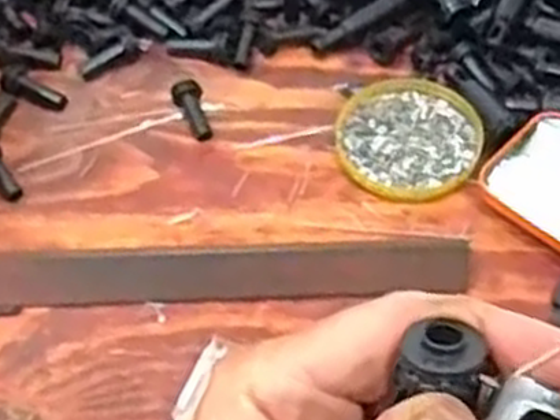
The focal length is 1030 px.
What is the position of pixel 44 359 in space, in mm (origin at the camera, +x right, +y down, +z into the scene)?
(-116, 74, 523)

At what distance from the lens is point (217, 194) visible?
0.589m

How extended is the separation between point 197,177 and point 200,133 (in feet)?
0.094

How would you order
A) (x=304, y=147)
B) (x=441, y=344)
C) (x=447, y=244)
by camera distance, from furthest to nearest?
(x=304, y=147) > (x=447, y=244) > (x=441, y=344)

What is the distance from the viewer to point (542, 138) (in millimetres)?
585

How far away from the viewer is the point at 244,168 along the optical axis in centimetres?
59.9

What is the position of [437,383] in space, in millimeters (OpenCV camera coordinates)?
(34, 37, 216)

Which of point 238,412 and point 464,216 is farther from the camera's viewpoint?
point 464,216

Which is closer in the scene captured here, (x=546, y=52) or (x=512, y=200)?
(x=512, y=200)

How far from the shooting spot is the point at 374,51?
25.42 inches

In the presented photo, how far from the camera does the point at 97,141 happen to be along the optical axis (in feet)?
2.022

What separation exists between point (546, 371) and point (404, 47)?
45.1 centimetres

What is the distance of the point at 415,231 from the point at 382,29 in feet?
0.511

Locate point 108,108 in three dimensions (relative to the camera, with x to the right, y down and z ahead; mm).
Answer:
(-102, -60, 634)

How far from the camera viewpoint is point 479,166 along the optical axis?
581 mm

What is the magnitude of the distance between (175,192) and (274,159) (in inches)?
2.34

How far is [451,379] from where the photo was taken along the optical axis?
0.216 meters

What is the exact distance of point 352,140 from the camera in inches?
23.54

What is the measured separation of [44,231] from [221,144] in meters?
0.111

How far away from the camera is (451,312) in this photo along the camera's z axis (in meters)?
0.230

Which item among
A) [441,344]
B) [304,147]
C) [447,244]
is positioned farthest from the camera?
[304,147]

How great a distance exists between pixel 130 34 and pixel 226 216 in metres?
0.151

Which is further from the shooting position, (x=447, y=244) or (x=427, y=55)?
(x=427, y=55)
